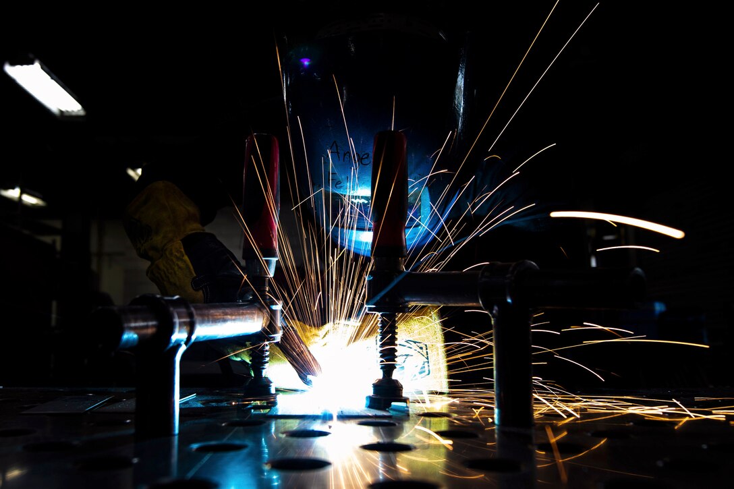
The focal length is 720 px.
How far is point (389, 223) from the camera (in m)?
0.78
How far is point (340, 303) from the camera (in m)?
1.26
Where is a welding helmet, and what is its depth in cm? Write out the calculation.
Position in the image: (365, 106)
Edge pixels: (367, 254), (380, 11)
Apparent size = sqrt((380 - 367)^2 + (254 - 11)^2) = 243 px
Physical size ≈ 32.0 cm
Depth = focal length * physical size / apparent size = 720 * 32.0 / 243 = 94.8 cm
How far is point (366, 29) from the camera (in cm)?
91.4
